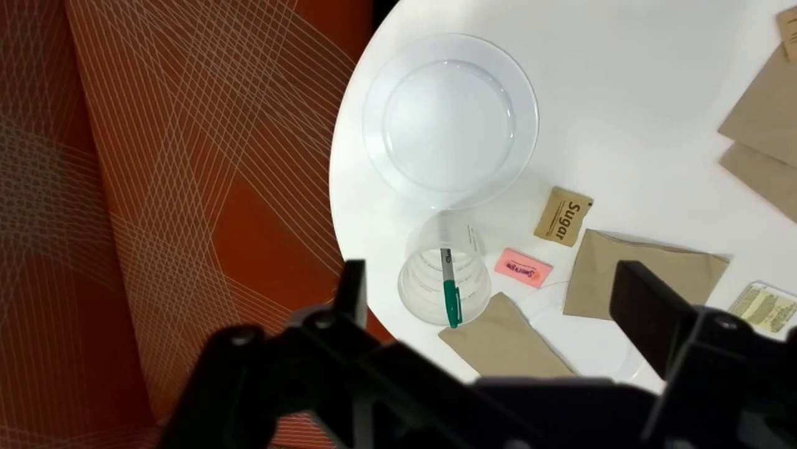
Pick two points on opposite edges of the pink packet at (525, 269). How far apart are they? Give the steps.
Actual size ≈ 6.2 cm
Opposite edges: (498, 258), (545, 278)
Size in pixels = √((545 - 498)² + (278 - 258)²) = 51 px
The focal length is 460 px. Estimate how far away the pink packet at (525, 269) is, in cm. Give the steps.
Distance = focal length · actual size / size in pixels = 460 · 6.2 / 51 = 55.9 cm
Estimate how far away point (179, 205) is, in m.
0.95
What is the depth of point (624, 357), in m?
0.59
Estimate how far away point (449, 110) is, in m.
0.49
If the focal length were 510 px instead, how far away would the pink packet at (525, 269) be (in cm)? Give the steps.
Distance = focal length · actual size / size in pixels = 510 · 6.2 / 51 = 62.0 cm
